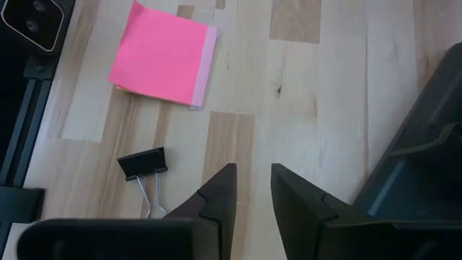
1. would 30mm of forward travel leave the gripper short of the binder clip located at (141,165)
Yes.
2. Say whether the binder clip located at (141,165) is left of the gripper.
Yes.
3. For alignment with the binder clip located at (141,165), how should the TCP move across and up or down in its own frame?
Left: 81mm and down: 32mm.
